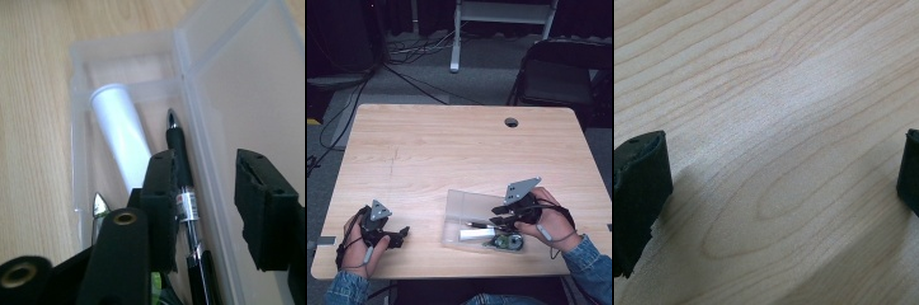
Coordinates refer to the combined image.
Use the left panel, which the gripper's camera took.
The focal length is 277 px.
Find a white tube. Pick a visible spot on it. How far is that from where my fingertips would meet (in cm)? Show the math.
Where the fingertips would meet: pixel (204, 168), depth ~ 11.2 cm
White tube: pixel (119, 134), depth ~ 16.1 cm
Ahead = object depth - fingertip depth = 16.1 - 11.2 = 4.9 cm
Right of the fingertips ~ -4.5 cm
Down from the fingertips ~ -1.7 cm
Straight-line distance = sqrt(ahead**2 + right**2 + down**2) = sqrt(4.9**2 + (-4.5)**2 + (-1.7)**2) = 6.9 cm
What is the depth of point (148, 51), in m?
0.209
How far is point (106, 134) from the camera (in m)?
0.165
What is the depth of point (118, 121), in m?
0.163
